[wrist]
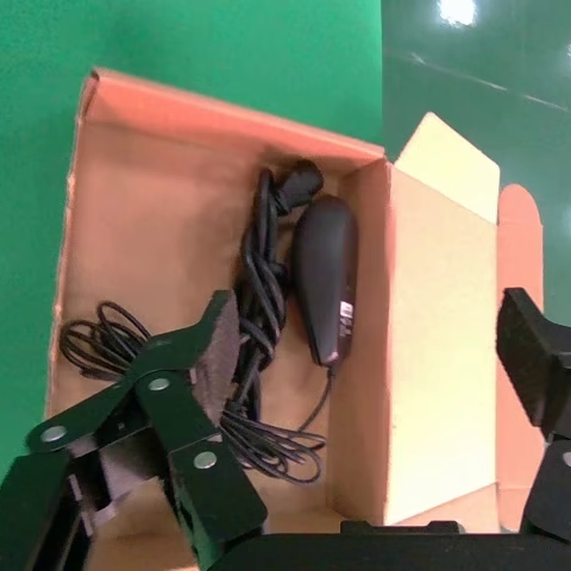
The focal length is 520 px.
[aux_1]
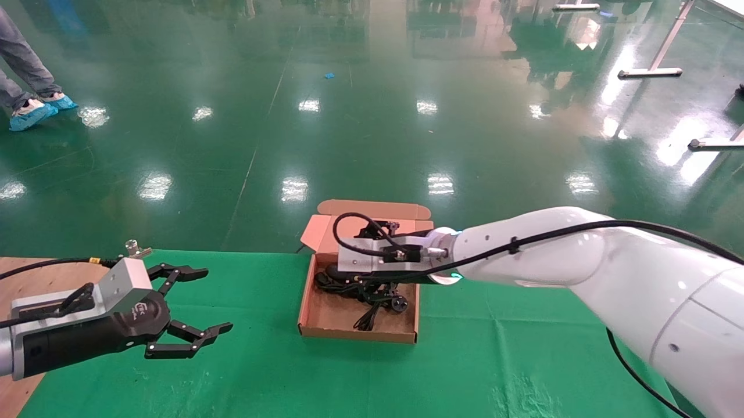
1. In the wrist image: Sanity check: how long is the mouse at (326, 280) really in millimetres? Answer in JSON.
{"value_mm": 103}
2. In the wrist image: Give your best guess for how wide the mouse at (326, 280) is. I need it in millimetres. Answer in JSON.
{"value_mm": 38}
